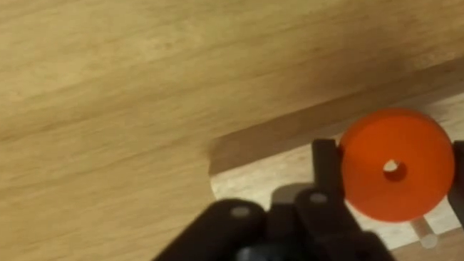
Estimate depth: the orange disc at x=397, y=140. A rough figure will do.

Its depth is about 15 cm.

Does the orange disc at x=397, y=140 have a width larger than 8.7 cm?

No.

